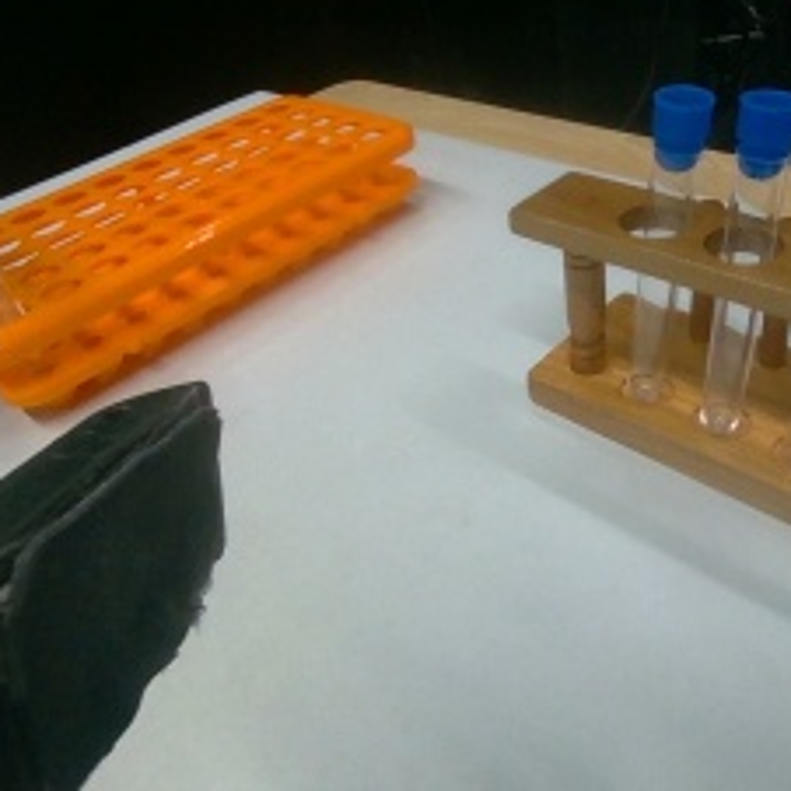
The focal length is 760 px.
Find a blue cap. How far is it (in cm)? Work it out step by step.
Position in the image: (684, 99)
Edges: (684, 85), (684, 169)
Size in the image = 169 - 85 = 84 px
True size: about 2.3 cm
Distance from the camera = focal length * true size / size in the image = 760 * 2.3 / 84 = 20.8 cm
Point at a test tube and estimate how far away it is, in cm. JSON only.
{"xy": [771, 106], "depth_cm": 19.5}
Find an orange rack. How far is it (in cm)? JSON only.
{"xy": [138, 253], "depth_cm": 33.9}
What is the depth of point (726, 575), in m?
0.233
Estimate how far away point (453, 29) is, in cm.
158.0
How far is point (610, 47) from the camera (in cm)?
154.9
